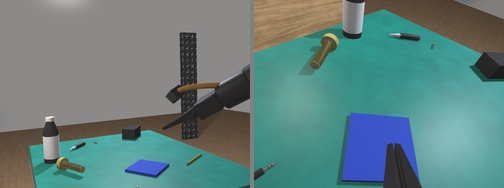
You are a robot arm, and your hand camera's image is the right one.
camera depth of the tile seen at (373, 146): 9.0 in
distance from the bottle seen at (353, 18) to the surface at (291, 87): 9.1 in
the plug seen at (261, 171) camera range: 7.2 in
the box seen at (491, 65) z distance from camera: 16.2 in
